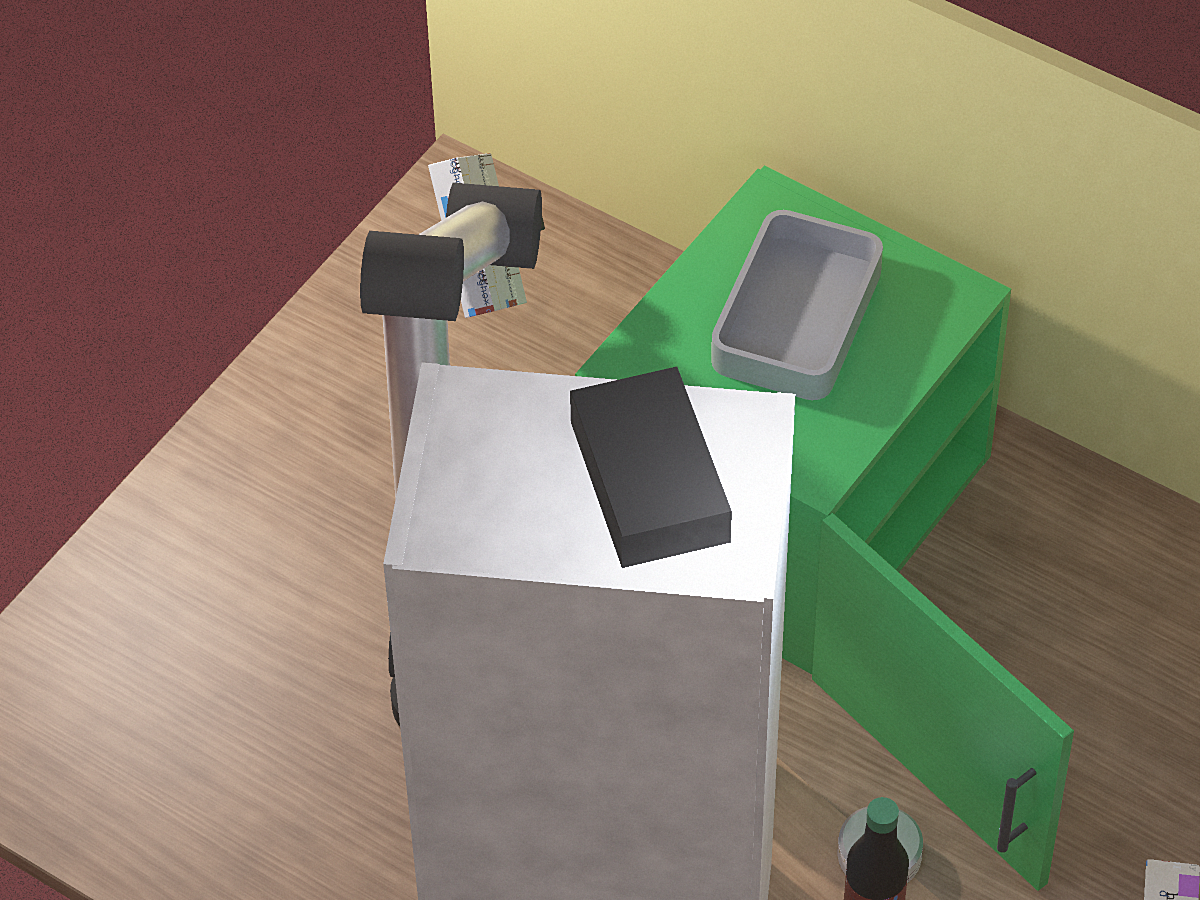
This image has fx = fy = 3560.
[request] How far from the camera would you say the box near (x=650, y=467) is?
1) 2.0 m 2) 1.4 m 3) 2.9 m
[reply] 3
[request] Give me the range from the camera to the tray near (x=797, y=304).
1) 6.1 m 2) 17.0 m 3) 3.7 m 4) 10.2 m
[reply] 3
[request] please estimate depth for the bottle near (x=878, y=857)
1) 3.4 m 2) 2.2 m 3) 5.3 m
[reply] 1
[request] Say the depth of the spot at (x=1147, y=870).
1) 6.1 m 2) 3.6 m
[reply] 2
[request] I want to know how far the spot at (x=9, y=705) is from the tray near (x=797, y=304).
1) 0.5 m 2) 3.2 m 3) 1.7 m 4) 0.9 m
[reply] 4
